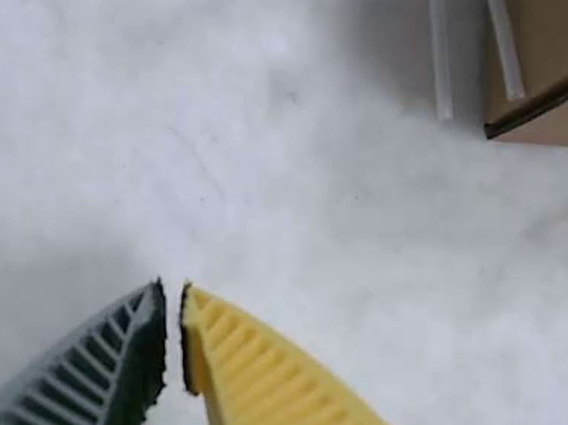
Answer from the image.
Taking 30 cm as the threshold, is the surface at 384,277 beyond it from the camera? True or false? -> false
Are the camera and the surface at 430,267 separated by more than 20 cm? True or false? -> false
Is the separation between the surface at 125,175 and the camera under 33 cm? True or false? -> true
